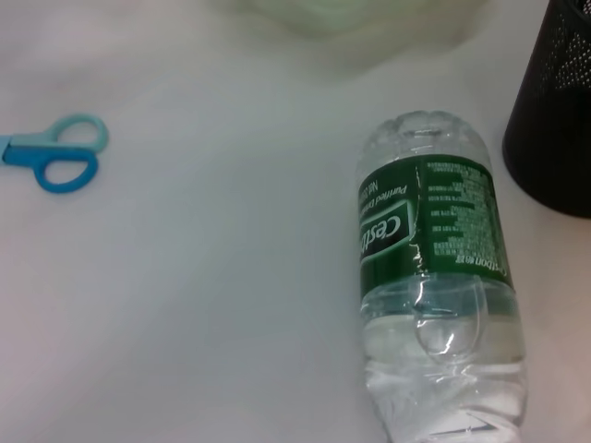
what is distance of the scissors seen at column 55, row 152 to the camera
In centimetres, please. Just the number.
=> 31.6
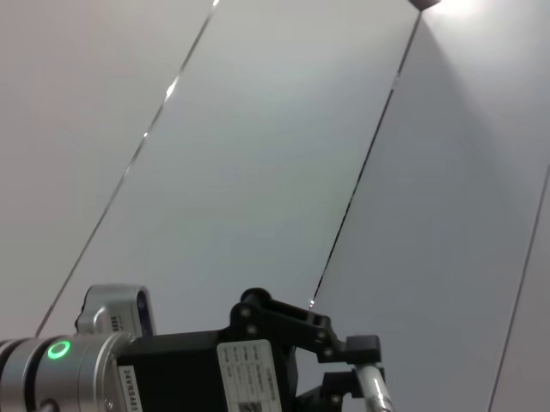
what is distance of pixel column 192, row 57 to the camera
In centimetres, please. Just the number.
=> 88.6
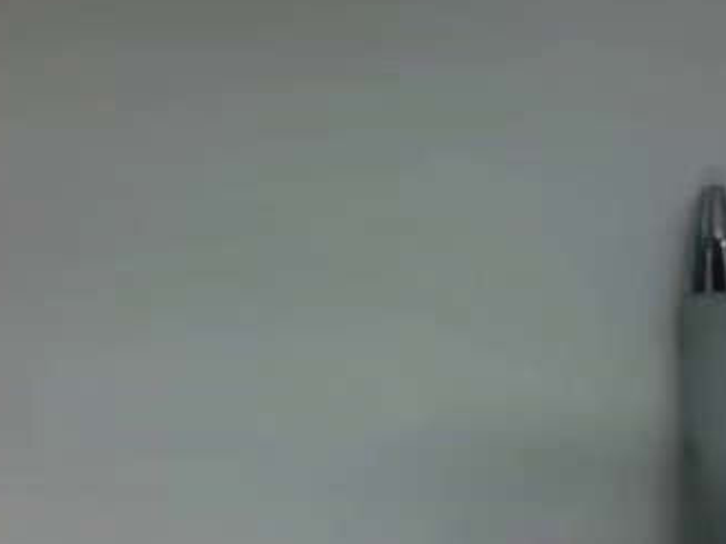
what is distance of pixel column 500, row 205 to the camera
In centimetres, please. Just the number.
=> 20.2
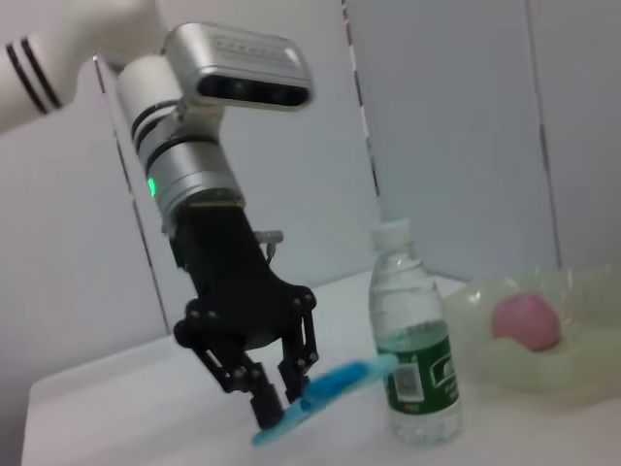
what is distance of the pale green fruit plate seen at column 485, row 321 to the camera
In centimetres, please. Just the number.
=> 62.8
